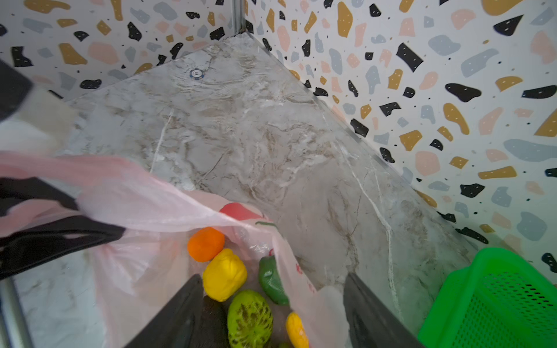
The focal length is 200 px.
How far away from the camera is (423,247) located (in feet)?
1.40

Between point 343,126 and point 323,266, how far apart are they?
0.35 metres

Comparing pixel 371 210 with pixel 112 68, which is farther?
pixel 112 68

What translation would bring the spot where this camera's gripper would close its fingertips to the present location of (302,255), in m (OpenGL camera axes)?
(0.058, -0.107, -0.294)

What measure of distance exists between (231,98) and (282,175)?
251mm

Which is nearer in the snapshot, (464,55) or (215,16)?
(464,55)

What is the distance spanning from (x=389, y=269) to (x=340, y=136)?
31.0cm

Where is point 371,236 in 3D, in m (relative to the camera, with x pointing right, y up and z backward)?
(0.211, -0.132, -0.422)

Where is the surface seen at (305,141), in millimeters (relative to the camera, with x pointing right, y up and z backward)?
(83, 74, -506)

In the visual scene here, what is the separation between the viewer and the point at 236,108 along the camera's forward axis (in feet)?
1.71

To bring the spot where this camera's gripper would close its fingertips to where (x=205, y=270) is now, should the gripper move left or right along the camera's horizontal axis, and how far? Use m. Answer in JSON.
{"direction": "left", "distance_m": 0.113}

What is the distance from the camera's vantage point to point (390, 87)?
43.0 cm

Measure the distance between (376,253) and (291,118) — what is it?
1.177 ft

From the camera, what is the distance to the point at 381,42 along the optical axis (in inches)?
15.66

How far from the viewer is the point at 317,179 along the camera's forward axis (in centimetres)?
46.4

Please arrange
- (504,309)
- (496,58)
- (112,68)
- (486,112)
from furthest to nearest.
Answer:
1. (112,68)
2. (504,309)
3. (486,112)
4. (496,58)

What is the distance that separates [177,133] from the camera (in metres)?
0.47

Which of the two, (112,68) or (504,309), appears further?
(112,68)

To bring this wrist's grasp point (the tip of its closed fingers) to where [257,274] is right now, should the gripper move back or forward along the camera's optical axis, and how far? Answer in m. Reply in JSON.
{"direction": "forward", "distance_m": 0.269}

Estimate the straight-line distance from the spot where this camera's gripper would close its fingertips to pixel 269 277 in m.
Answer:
0.27

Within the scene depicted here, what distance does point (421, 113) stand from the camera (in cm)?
40.9

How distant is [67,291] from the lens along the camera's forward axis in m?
0.32

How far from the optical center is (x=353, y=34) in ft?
1.41

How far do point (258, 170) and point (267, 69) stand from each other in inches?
12.76

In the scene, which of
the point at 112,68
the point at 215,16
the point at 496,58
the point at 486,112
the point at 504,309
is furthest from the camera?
the point at 215,16

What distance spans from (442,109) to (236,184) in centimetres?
43.6

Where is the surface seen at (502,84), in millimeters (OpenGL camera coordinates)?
(354, 126, -302)
